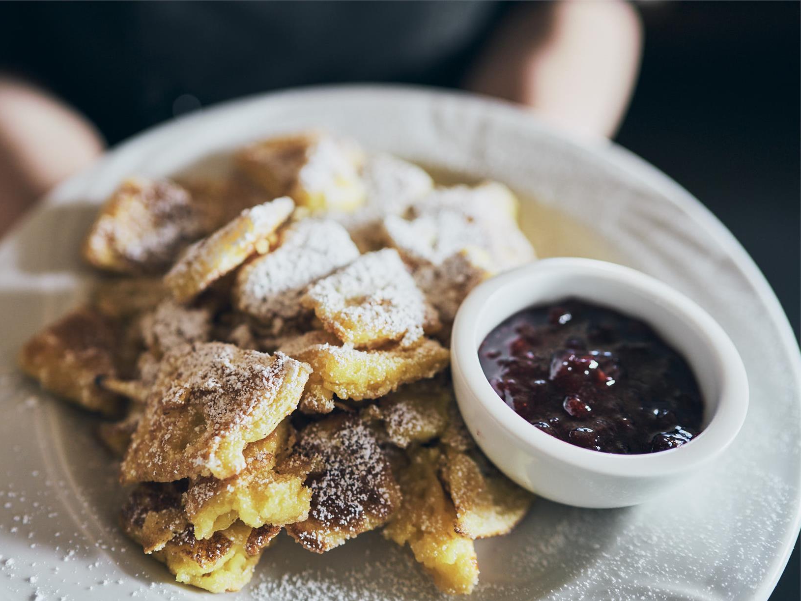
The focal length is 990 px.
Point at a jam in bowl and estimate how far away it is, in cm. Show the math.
Location: (595, 382)
Edges: (451, 337), (740, 425)
Size in pixels = √((740 − 451)² + (425 − 337)²) = 302 px
True size ≈ 8.2 cm
Distance = focal length × true size ÷ size in pixels = 990 × 8.2 ÷ 302 = 26.9 cm
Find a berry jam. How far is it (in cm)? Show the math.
Location: (592, 379)
Edges: (485, 339), (702, 418)
Size in pixels = √((702 − 485)² + (418 − 339)²) = 231 px
True size ≈ 6.3 cm
Distance = focal length × true size ÷ size in pixels = 990 × 6.3 ÷ 231 = 27.0 cm
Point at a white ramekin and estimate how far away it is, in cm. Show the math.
Location: (561, 456)
Edges: (451, 354), (742, 414)
Size in pixels = √((742 − 451)² + (414 − 354)²) = 297 px
True size ≈ 8.1 cm
Distance = focal length × true size ÷ size in pixels = 990 × 8.1 ÷ 297 = 27.0 cm
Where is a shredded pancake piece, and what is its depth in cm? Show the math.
Location: (211, 411)
Edges: (120, 471), (294, 359)
Size in pixels = √((294 − 120)² + (471 − 359)²) = 207 px
True size ≈ 5.6 cm
Distance = focal length × true size ÷ size in pixels = 990 × 5.6 ÷ 207 = 26.8 cm
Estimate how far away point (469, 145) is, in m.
0.395
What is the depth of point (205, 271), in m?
0.296
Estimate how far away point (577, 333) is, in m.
0.285
